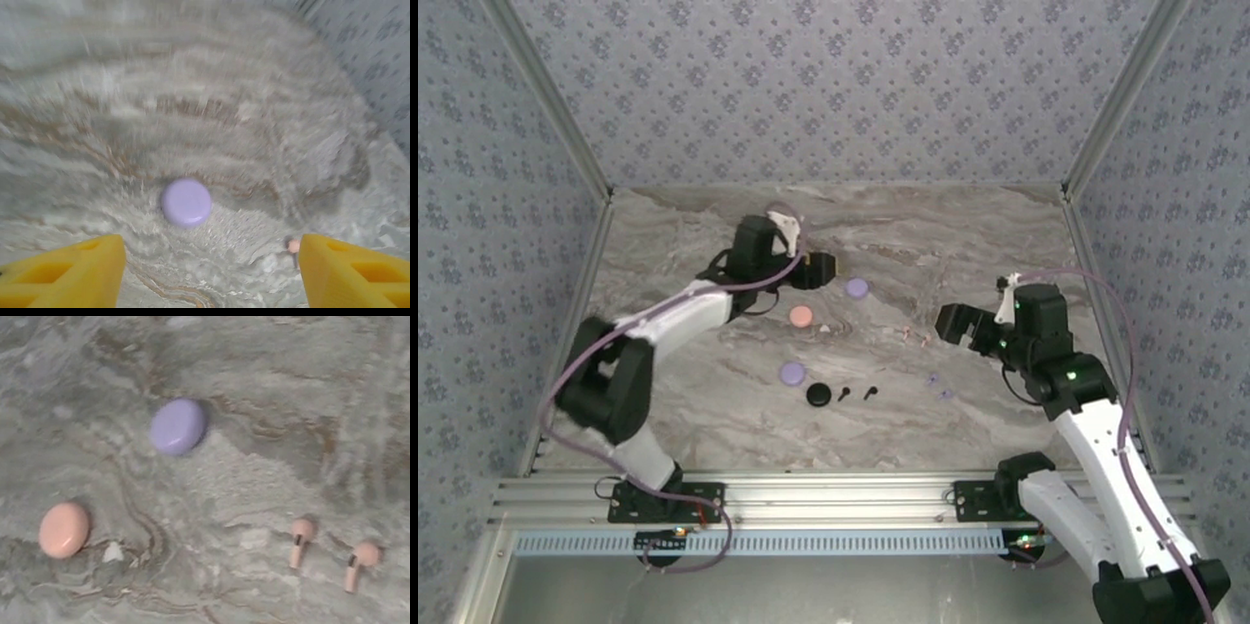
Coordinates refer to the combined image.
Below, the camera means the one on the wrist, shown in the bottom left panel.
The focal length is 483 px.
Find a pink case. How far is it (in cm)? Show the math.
Location: (65, 528)
Endpoints: (64, 502), (64, 558)
Apparent span = 558 - 502 = 56 px
Physical span ≈ 4.8 cm
Depth = focal length × physical span / apparent span = 483 × 4.8 / 56 = 41.4 cm
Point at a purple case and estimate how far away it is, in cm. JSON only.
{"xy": [177, 426], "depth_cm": 38.0}
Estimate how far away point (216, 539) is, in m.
0.357
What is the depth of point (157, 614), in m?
0.362
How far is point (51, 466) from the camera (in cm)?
47.3
